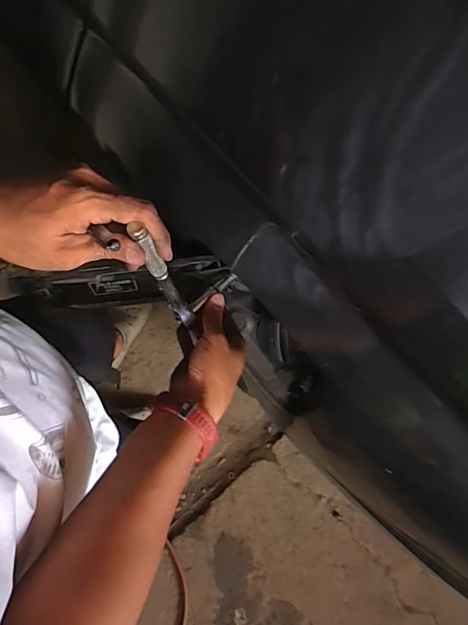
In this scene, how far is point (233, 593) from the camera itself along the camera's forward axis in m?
1.277

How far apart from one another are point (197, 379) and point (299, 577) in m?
1.146

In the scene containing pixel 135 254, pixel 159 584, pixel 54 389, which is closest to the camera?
pixel 135 254

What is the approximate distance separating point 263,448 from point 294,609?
0.464m

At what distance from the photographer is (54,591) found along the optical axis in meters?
0.304

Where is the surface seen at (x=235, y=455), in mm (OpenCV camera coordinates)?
(6, 458, 1378)

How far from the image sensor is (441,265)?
56.0 centimetres

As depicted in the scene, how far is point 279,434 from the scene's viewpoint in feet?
4.540

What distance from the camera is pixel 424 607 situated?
4.141 feet

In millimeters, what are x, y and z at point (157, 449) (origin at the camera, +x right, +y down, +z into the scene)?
(-69, 124, 390)

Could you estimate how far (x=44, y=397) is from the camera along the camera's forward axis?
0.378 meters

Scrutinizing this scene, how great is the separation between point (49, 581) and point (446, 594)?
4.416 ft

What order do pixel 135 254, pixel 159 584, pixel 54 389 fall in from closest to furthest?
pixel 135 254
pixel 54 389
pixel 159 584

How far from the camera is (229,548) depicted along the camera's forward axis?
1.298m

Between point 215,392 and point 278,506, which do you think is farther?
point 278,506

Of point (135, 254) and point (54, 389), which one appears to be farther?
point (54, 389)

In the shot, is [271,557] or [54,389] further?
[271,557]

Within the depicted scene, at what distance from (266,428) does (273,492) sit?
0.192m

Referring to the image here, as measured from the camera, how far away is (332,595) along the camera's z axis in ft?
4.207

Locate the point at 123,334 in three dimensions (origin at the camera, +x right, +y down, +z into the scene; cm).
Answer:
(-34.9, 6.8, 135.1)

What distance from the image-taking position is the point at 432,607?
4.119 feet

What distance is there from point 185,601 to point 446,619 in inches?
29.80

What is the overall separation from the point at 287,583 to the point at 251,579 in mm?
110
